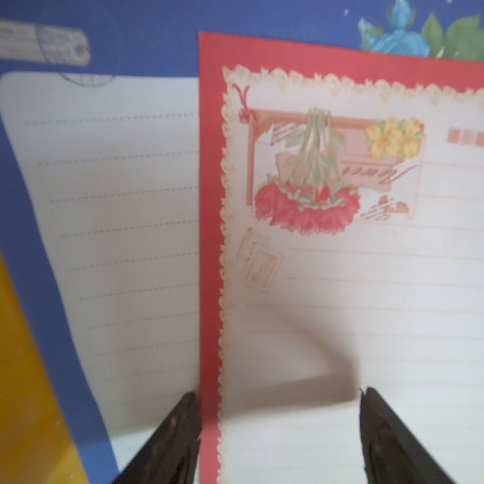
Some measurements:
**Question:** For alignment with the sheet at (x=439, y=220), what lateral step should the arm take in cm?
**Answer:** 5.0 cm right

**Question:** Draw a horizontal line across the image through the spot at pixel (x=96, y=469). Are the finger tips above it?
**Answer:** Yes

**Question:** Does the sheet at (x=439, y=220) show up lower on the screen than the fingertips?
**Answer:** No

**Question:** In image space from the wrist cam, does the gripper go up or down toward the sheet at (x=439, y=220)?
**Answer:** Up

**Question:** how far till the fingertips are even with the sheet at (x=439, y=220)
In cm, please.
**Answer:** 1.8 cm

